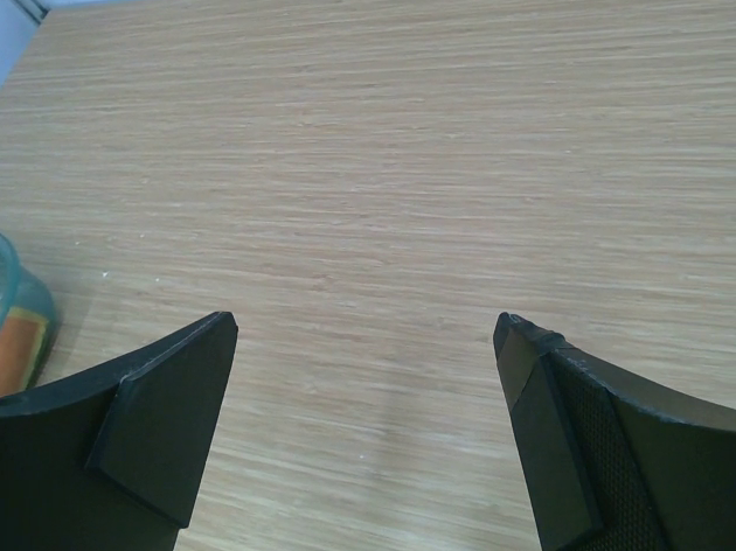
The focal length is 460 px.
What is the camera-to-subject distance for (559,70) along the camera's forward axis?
428 millimetres

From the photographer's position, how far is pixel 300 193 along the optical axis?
442mm

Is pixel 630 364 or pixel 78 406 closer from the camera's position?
pixel 78 406

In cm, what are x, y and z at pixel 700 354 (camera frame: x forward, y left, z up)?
(30.1, -22.2, -5.3)

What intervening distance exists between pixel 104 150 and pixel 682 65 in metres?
0.61

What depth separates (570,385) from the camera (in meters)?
0.10

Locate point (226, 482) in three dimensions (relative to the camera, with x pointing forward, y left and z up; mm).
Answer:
(344, 107, -156)

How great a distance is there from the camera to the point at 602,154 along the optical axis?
0.38 m

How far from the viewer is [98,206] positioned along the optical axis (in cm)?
50.4

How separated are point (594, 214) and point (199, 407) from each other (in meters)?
0.34

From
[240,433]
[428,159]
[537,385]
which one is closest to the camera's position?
[537,385]

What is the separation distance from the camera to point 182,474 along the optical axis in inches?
4.41

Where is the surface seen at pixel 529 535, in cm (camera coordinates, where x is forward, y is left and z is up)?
(28.3, -10.1, -16.3)

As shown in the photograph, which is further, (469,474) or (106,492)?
(469,474)

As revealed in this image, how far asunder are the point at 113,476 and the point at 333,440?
270 millimetres

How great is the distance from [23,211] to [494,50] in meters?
0.56

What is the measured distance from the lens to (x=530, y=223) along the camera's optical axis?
371mm

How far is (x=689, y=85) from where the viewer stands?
1.273 ft

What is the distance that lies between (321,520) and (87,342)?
28.0cm

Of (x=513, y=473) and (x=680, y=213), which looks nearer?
(x=513, y=473)

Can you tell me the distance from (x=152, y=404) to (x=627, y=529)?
0.09m

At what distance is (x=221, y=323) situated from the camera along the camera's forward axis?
0.14m

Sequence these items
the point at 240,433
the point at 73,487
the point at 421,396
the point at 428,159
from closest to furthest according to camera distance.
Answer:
the point at 73,487 < the point at 421,396 < the point at 240,433 < the point at 428,159
